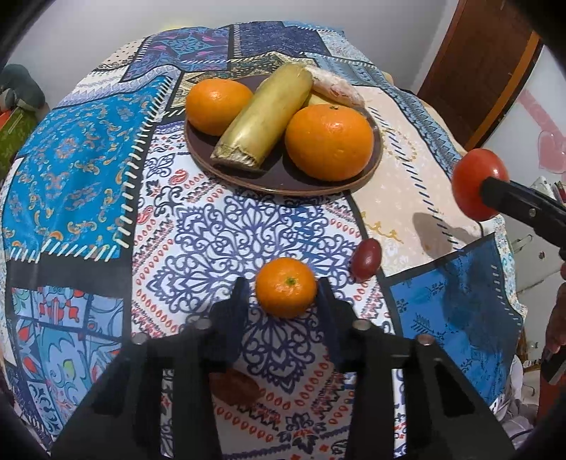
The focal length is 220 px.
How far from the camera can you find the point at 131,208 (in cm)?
13.8

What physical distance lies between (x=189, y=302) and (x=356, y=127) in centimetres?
15.7

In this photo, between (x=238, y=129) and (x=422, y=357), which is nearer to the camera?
(x=422, y=357)

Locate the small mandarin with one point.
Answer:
(286, 292)

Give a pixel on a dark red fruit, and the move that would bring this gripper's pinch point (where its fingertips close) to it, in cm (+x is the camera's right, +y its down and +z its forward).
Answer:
(235,386), offset (-2.5, 4.8, -4.1)

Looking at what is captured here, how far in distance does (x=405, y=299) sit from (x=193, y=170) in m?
0.187

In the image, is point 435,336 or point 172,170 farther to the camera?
point 172,170

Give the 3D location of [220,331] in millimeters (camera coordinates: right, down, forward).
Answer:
(-24, 39, 74)

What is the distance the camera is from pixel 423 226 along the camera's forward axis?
0.169 meters

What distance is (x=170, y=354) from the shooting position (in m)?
0.061

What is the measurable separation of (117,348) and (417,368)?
5.98 inches

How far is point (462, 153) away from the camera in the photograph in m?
0.258

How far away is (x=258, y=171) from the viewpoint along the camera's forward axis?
163mm

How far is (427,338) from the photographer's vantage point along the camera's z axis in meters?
0.063

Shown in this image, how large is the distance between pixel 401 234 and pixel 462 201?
0.062 metres

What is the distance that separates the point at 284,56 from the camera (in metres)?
0.304

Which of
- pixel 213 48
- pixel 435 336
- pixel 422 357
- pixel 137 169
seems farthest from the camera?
pixel 213 48

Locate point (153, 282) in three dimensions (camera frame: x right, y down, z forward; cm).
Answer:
(-8.3, 3.5, 11.7)

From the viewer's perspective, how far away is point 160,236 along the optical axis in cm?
13.3

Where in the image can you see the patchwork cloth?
(88, 170)
